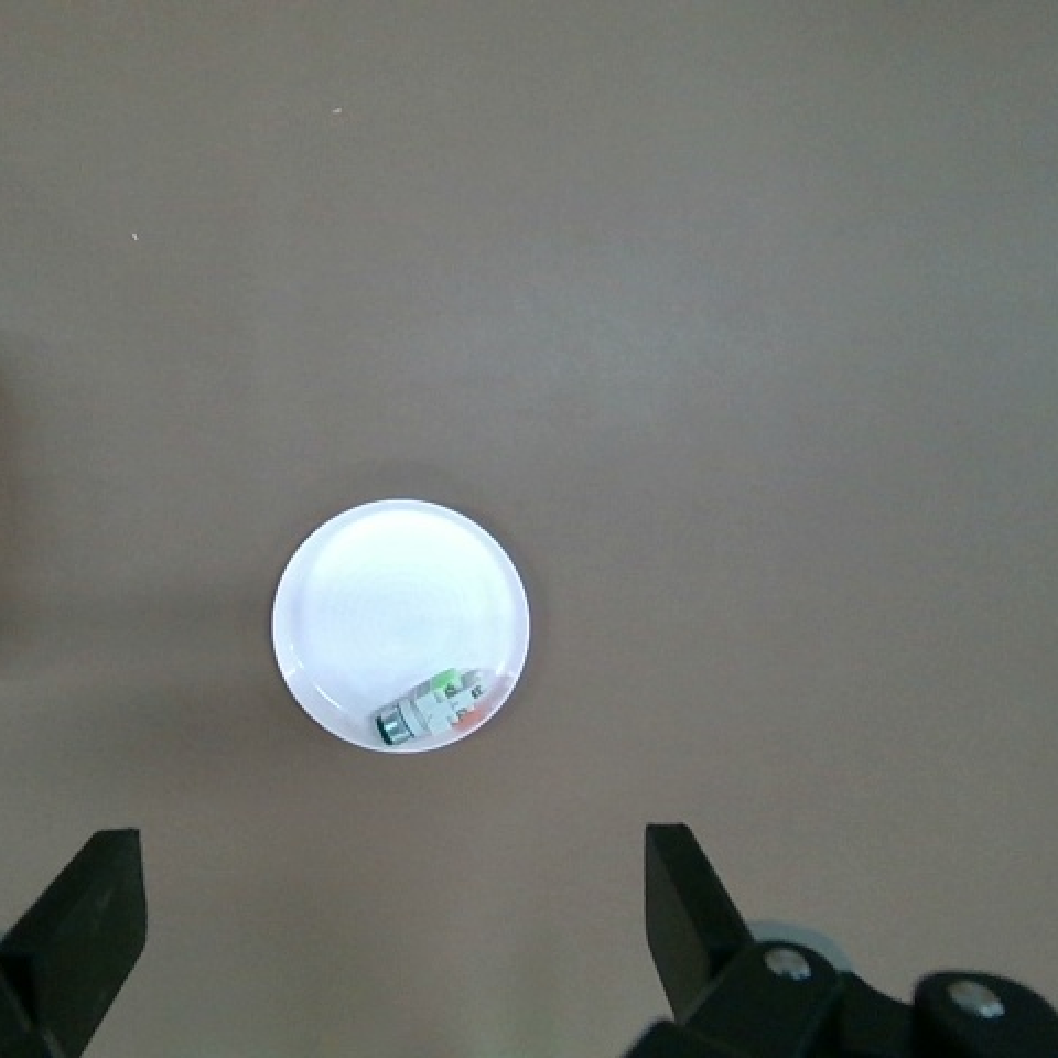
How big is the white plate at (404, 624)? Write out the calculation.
True size ≈ 18.5 cm
Edge pixels: (272, 627), (530, 627)
Size in the image = 530 - 272 = 258 px
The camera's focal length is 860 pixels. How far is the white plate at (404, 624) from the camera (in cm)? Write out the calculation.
Depth = focal length · true size / size in the image = 860 · 18.5 / 258 = 61.7 cm
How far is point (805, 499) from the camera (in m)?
0.620
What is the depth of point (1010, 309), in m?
0.607
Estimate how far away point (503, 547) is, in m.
0.622
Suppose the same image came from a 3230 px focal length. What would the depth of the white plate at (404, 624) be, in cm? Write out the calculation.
Depth = focal length · true size / size in the image = 3230 · 18.5 / 258 = 231.6 cm
